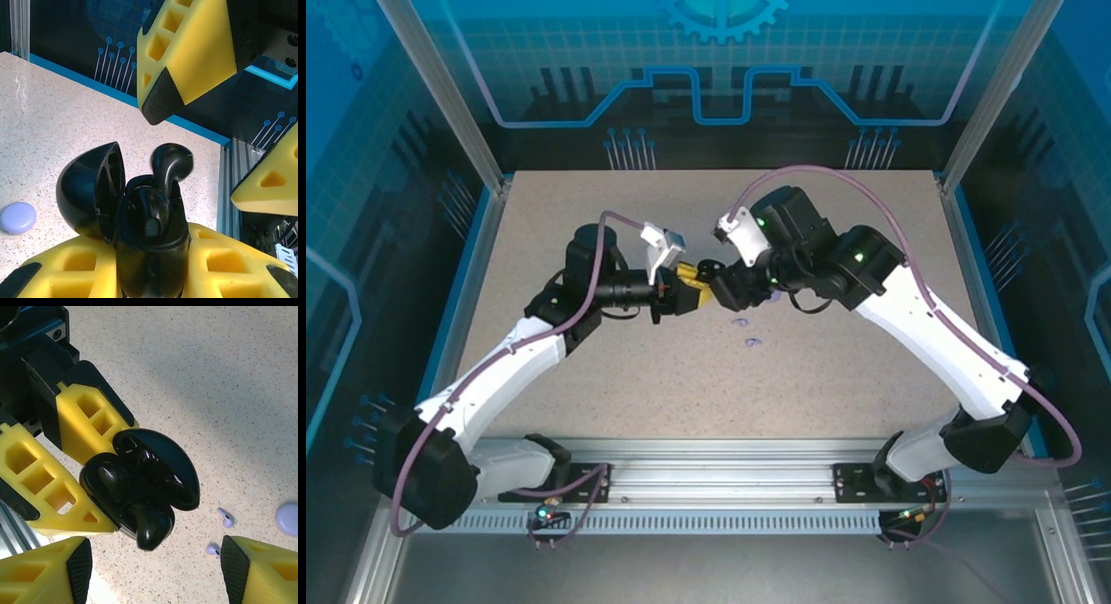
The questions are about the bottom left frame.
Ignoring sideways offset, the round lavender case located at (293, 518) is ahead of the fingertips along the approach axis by 8.4in.
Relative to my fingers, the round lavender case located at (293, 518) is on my right.
